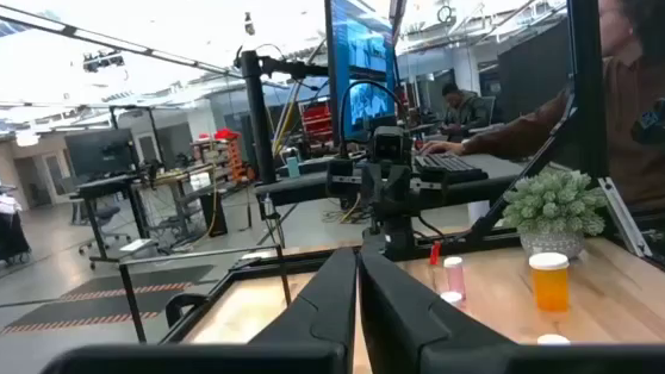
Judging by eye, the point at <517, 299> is 46 cm from the camera.
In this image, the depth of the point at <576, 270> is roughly 49 cm.
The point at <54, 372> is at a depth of 3 cm.
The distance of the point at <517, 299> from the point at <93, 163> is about 410 cm.
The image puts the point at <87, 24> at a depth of 383 cm.
